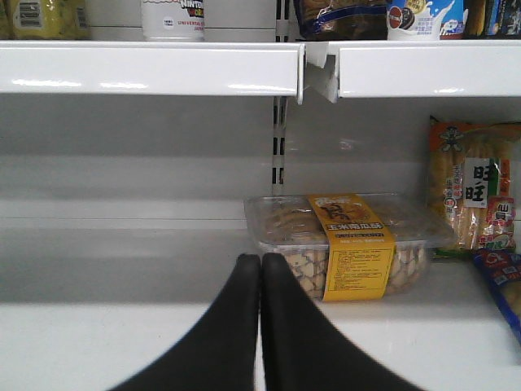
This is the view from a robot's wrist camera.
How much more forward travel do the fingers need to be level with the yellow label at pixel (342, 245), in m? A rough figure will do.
Along the gripper's pointing direction, the yellow label at pixel (342, 245) lies ahead of the fingertips by 0.28 meters.
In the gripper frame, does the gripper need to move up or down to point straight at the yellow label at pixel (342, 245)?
To aim directly at the yellow label at pixel (342, 245), the end effector must shift, in its own frame, down.
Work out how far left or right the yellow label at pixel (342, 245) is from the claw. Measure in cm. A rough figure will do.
Relative to the jaws, the side-to-side position of the yellow label at pixel (342, 245) is 9 centimeters to the right.
